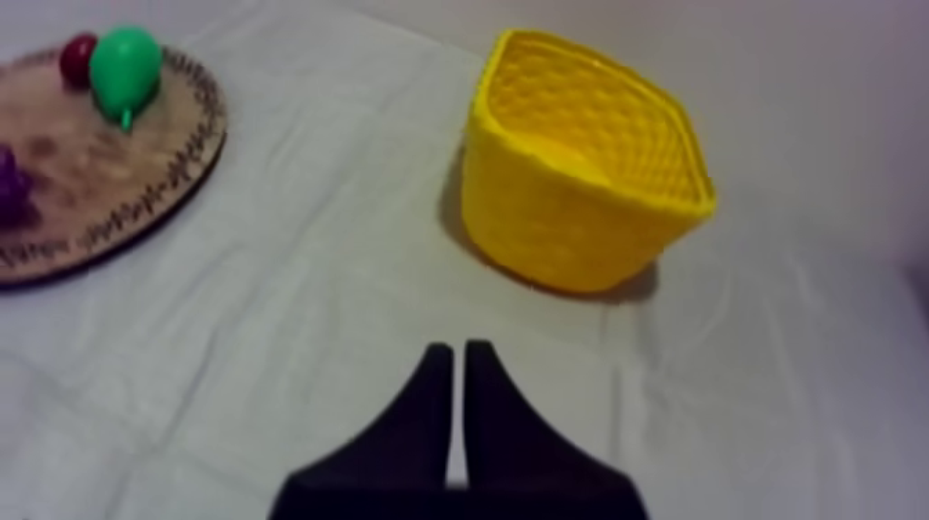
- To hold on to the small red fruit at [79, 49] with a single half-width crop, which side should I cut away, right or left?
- Right.
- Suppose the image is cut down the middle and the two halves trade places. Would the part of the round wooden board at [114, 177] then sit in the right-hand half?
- Yes.
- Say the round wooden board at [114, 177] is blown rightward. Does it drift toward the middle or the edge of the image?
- The middle.
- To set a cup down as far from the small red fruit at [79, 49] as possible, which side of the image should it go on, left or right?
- Right.
